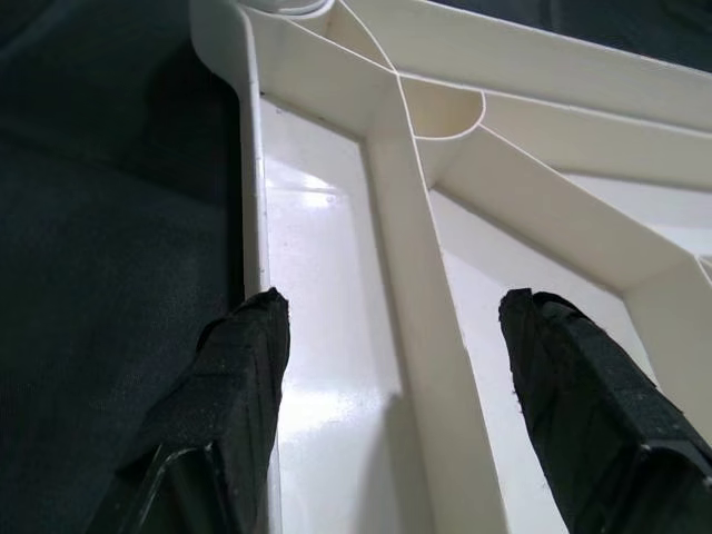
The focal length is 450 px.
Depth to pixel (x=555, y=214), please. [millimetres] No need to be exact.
approximately 200 millimeters
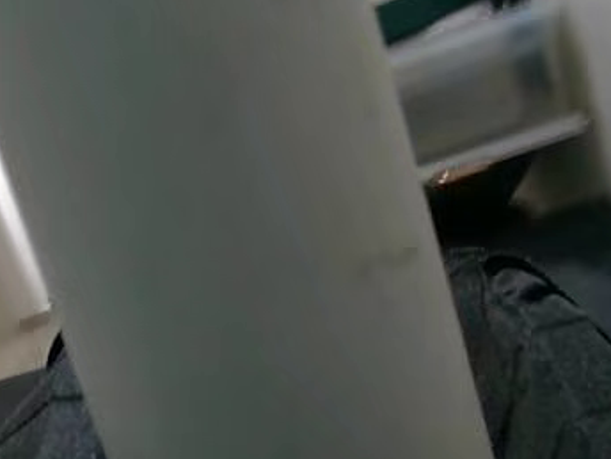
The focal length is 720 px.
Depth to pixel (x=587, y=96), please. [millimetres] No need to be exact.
approximately 791 millimeters
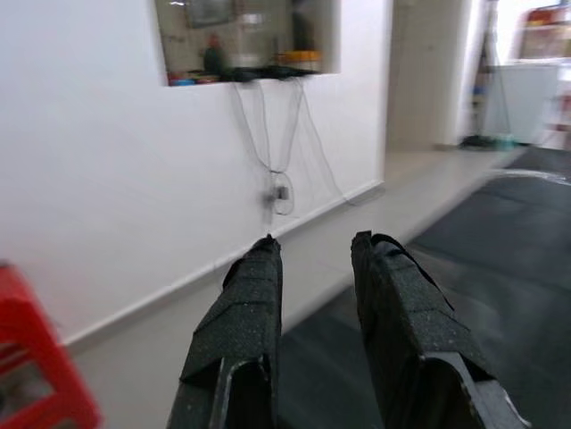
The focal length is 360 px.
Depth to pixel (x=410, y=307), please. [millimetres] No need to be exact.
approximately 67 millimeters
